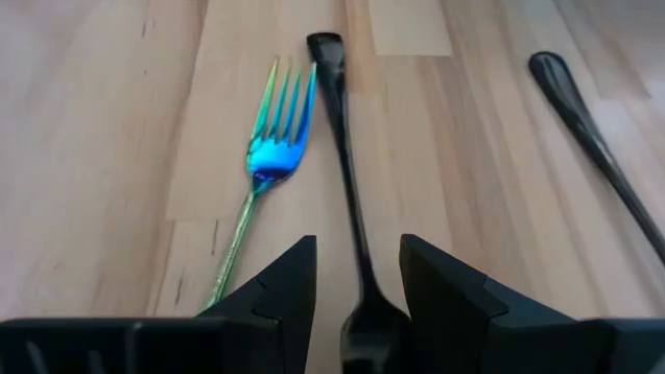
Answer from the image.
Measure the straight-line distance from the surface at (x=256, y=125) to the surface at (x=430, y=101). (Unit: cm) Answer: 8.4
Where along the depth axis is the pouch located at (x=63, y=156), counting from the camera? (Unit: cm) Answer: Pouch not found
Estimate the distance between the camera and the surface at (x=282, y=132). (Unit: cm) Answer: 15.0
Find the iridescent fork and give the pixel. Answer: (x=272, y=145)
